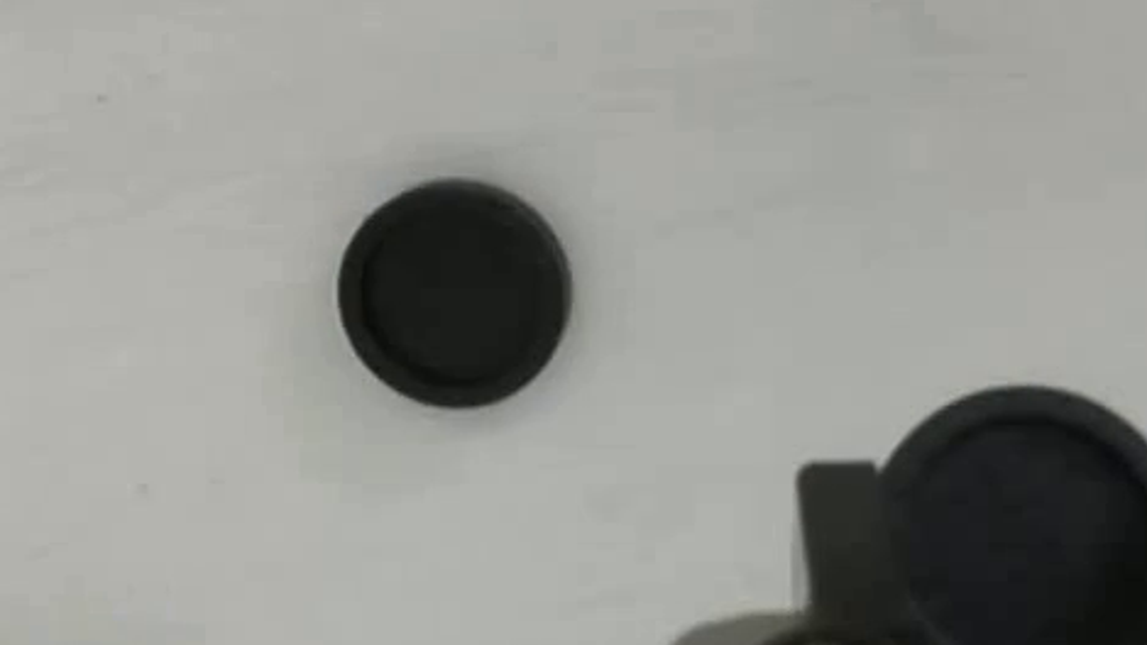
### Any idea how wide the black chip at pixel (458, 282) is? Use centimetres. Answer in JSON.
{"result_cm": 3.1}

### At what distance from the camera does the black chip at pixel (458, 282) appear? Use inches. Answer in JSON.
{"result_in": 9.6}

